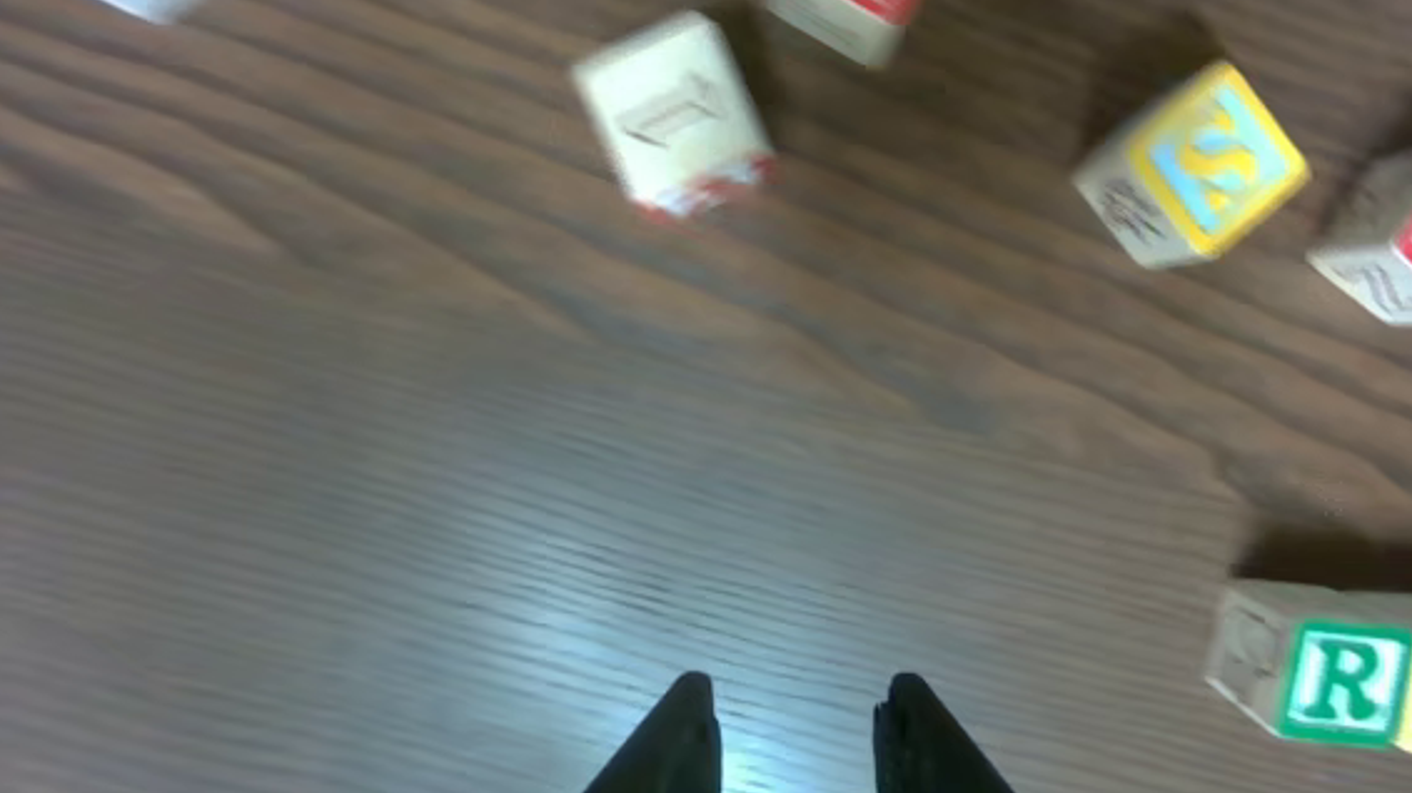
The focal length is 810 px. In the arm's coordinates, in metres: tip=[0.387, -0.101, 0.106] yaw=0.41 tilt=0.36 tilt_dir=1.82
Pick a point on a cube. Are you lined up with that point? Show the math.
Cube: at (1198, 168)
Where the gripper would land: (760, 519)
Error right in the picture ≈ 0.091 m
Error up in the picture ≈ 0.082 m
Picture right, in the arm's axes = (cos(yaw), sin(yaw)) = (cos(0.41), sin(0.41)) = (0.917, 0.399)
Picture up, in the arm's axes = (-sin(yaw), cos(yaw)) = (-0.399, 0.917)
Move = error right * picture right + error up * picture up = 0.091 * (0.917, 0.399) + 0.082 * (-0.399, 0.917) = (0.051, 0.112) m
Target = tip + move = (0.387, -0.101) + (0.051, 0.112) = (0.438, 0.011) m
Distance to move = sqrt(0.051^2 + 0.112^2) = 0.123 m
Lined up (within 0.02 m)? 0.123 >= 0.02, so no
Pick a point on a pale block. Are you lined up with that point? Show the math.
Pale block: at (662, 86)
Where the gripper would land: (760, 519)
Error right in the picture ≈ -0.021 m
Error up in the picture ≈ 0.096 m
Picture right, in the arm's axes = (cos(yaw), sin(yaw)) = (cos(0.41), sin(0.41)) = (0.917, 0.399)
Picture up, in the arm's axes = (-sin(yaw), cos(yaw)) = (-0.399, 0.917)
Move = error right * picture right + error up * picture up = -0.021 * (0.917, 0.399) + 0.096 * (-0.399, 0.917) = (-0.058, 0.080) m
Target = tip + move = (0.387, -0.101) + (-0.058, 0.080) = (0.329, -0.021) m
Distance to move = sqrt((-0.058)^2 + 0.080^2) = 0.099 m
Lined up (within 0.02 m)? 0.099 >= 0.02, so no
